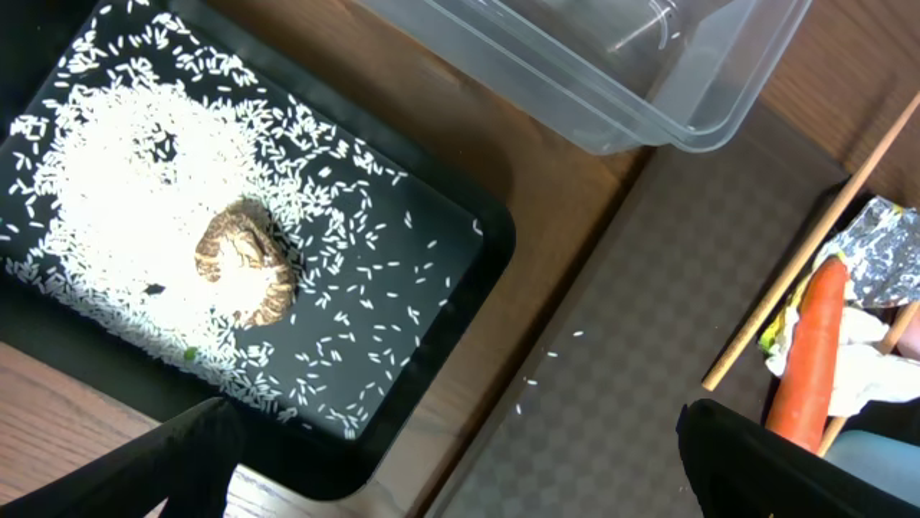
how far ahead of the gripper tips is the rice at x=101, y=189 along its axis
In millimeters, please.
173 mm.
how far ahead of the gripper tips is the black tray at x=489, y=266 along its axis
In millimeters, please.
181 mm.
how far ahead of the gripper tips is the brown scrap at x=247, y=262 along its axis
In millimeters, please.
148 mm.
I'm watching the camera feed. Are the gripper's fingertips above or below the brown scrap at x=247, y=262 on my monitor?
Below.
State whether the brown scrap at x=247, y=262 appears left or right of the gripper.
Left.
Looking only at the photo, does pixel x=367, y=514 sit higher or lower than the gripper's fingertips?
Lower.
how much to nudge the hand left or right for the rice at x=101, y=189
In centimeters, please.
19.8 cm left.
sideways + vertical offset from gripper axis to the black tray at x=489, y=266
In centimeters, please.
1.6 cm right; 5.6 cm down.
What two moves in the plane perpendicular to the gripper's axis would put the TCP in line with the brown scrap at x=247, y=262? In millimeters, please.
113 mm left; 37 mm down.
